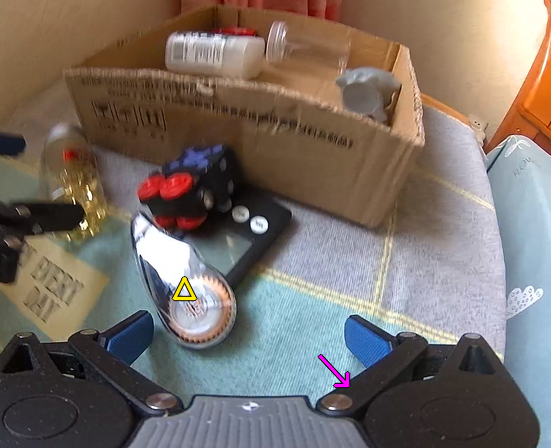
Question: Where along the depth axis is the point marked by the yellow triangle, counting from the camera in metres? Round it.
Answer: about 0.14 meters

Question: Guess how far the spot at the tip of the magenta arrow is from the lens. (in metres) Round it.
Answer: about 0.06 meters

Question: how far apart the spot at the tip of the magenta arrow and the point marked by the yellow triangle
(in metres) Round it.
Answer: about 0.10 meters

